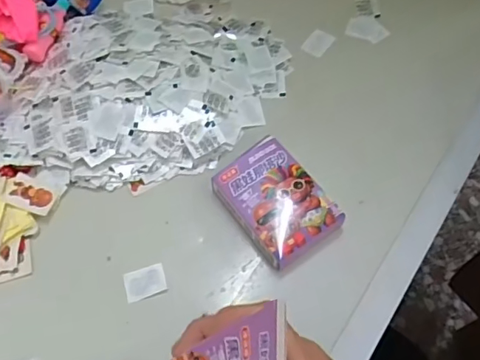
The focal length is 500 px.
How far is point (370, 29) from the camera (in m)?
0.50
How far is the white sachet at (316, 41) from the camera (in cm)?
49.5
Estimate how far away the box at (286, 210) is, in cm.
40.2
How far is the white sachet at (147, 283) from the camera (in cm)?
38.5
